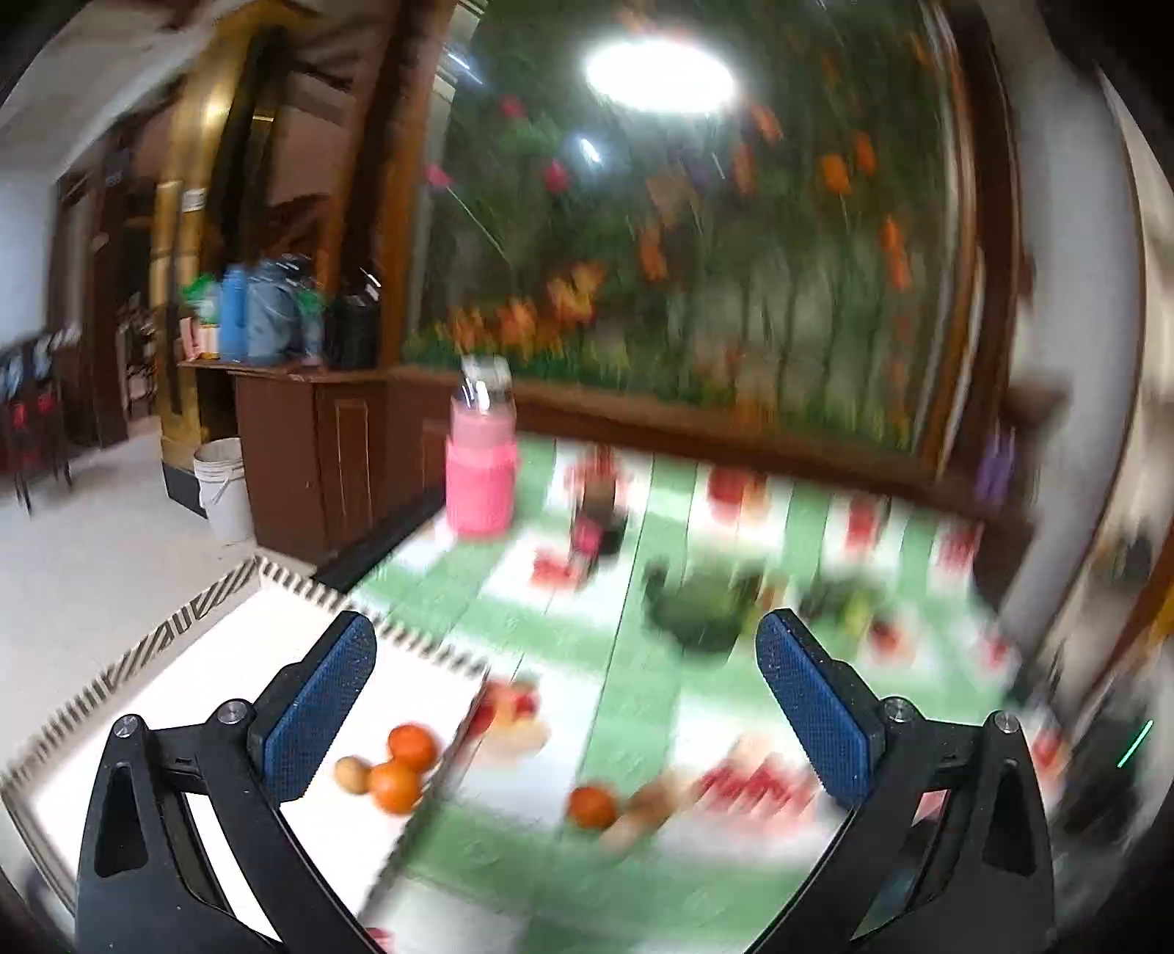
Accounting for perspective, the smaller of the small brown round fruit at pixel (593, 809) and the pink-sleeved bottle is the small brown round fruit.
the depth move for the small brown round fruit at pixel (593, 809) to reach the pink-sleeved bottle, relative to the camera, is farther
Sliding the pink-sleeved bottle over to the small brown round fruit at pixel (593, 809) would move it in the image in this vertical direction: down.
